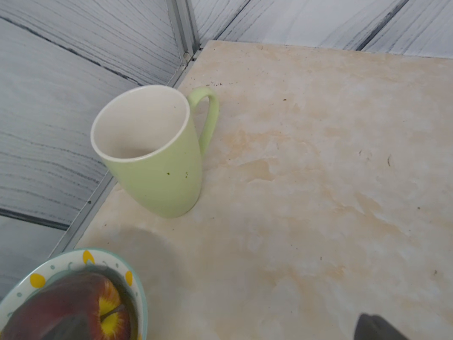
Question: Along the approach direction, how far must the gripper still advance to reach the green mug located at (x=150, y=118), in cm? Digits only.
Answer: 18

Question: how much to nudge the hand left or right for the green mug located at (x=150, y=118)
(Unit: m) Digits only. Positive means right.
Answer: -0.05

